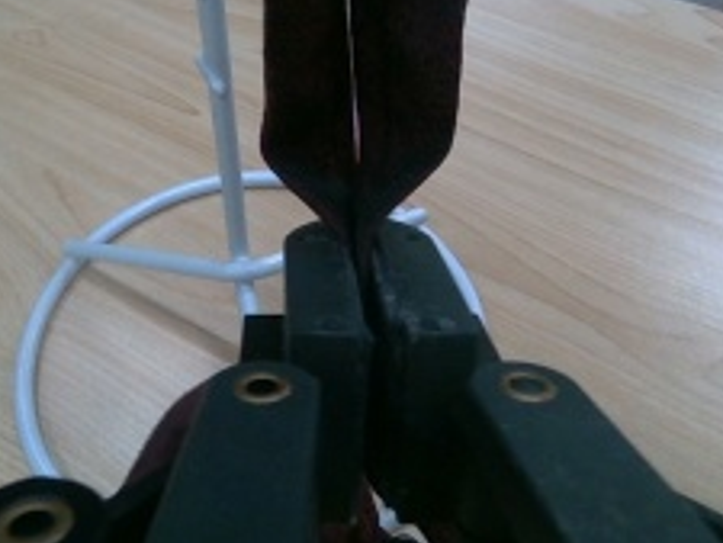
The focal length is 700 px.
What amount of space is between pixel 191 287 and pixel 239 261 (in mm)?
36

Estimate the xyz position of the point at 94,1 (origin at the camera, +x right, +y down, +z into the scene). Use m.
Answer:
(-0.129, -0.130, 0.321)

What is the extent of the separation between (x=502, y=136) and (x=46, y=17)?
21.7 cm

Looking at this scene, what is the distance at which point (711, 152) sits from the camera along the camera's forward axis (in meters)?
0.26

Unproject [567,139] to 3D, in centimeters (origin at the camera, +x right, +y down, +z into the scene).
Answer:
(7.5, -4.9, 26.3)

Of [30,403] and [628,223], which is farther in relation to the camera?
[628,223]

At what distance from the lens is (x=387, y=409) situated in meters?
0.09

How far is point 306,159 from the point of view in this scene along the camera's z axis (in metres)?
0.09

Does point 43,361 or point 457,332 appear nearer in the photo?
point 457,332

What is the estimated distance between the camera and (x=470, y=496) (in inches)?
2.95

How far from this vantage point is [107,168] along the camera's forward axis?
24.9 cm

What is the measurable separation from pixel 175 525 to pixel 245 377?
0.071 feet

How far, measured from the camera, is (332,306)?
0.277ft

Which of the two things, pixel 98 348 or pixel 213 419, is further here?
pixel 98 348

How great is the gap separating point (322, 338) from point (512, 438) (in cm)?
2.3

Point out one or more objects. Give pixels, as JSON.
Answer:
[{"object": "doubled strap", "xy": [358, 17]}]

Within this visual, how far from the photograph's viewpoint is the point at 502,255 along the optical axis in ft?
0.75

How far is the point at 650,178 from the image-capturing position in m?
0.25
